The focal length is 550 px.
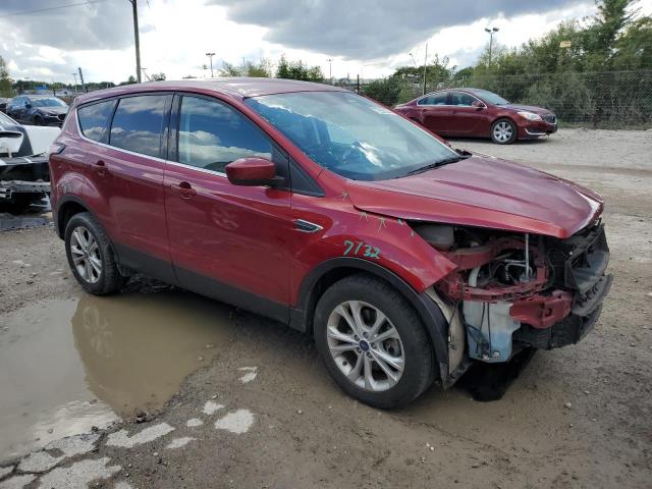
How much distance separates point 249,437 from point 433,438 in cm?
99

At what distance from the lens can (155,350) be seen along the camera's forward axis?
13.1 feet

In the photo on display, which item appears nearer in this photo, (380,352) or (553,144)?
(380,352)

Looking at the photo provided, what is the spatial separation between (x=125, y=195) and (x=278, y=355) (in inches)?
68.7

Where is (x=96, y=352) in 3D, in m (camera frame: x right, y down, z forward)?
(-1.69, 0.80, 4.02)

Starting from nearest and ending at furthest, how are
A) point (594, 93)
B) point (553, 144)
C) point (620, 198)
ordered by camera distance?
point (620, 198) < point (553, 144) < point (594, 93)

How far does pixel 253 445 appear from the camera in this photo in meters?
2.88

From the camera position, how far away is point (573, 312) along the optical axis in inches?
112

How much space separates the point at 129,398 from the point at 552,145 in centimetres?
1392

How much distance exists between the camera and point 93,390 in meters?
3.53

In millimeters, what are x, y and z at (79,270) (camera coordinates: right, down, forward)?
(-2269, 240, 5039)

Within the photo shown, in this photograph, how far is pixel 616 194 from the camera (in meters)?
8.36

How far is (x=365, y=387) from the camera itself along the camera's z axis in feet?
10.4

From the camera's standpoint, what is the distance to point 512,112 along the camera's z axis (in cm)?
1471

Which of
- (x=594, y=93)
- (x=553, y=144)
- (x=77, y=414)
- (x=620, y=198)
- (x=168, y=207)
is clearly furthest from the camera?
(x=594, y=93)

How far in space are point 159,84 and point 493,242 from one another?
2.89 metres

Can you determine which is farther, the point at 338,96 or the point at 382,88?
the point at 382,88

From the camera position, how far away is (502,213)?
2775 millimetres

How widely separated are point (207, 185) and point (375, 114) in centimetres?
142

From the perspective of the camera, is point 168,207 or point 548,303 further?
point 168,207

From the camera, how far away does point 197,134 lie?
12.6 ft

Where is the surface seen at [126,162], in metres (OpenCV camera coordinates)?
(-1.55, -0.64, 4.25)

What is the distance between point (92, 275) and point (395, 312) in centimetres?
321
